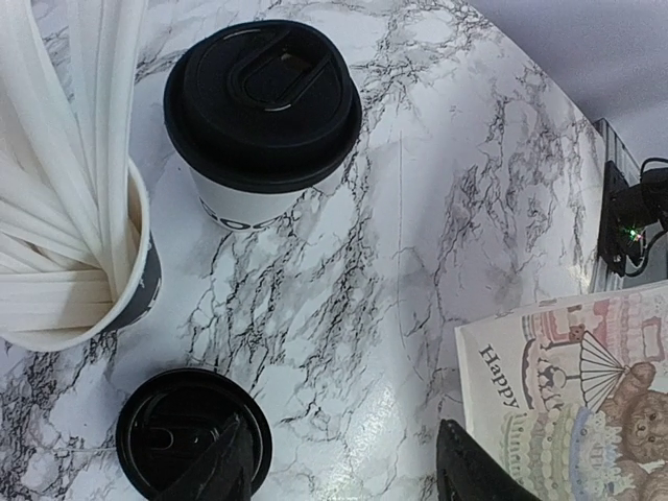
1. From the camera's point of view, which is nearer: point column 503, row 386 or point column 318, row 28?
Looks like point column 503, row 386.
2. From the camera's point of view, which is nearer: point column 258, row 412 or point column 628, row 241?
Looks like point column 258, row 412.
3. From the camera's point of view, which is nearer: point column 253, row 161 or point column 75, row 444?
Looks like point column 253, row 161.
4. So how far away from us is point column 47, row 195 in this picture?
Roughly 10.1 cm.
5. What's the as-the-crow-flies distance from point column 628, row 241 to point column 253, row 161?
54.6 cm or so.
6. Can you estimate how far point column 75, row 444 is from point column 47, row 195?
~17.1 cm
